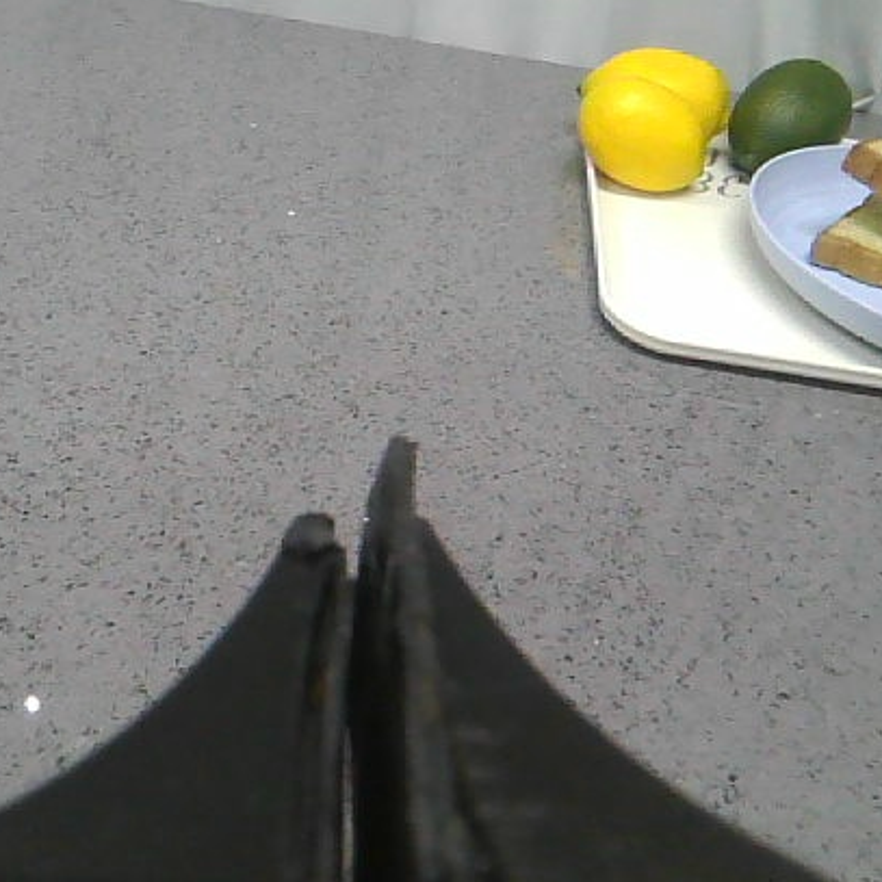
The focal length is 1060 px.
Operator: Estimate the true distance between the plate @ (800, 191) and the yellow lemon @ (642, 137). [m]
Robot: That's roughly 0.105 m.
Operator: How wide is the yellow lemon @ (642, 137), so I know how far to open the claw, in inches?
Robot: Probably around 3.1 in.
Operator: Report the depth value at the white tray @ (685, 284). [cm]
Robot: It's about 55.7 cm away.
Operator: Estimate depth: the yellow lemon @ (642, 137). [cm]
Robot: About 60.4 cm from the camera.
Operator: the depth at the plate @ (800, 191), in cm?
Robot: I'd say 62.9 cm.
